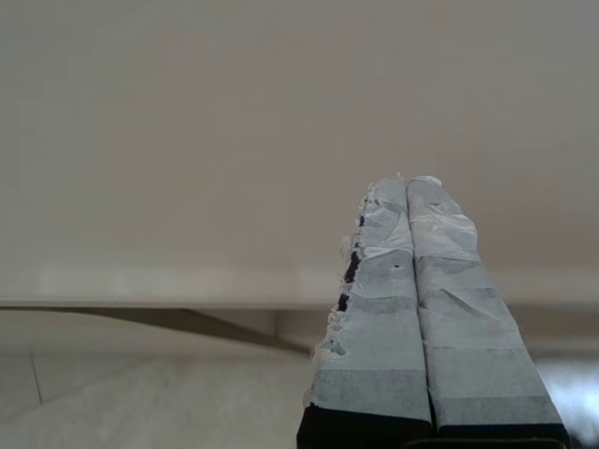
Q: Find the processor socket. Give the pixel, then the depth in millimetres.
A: no processor socket in this image
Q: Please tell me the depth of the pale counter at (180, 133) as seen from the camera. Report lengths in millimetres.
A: roughly 225 mm
